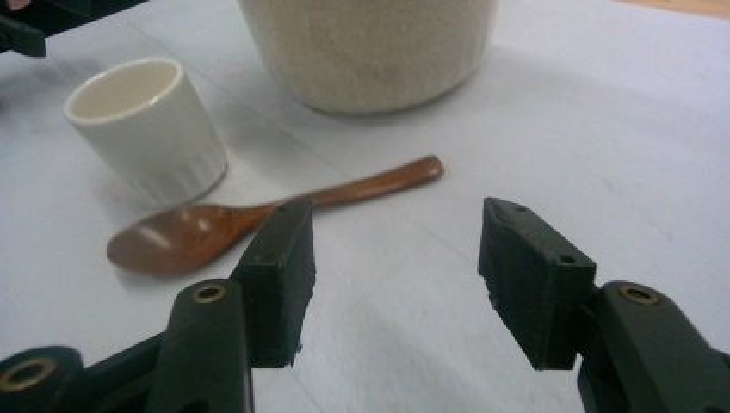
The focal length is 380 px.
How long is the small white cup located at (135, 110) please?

It comes to about 8.6 cm.

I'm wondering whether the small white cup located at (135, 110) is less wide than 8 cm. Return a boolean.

True

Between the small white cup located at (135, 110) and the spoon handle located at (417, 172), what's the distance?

About 14.8 cm.

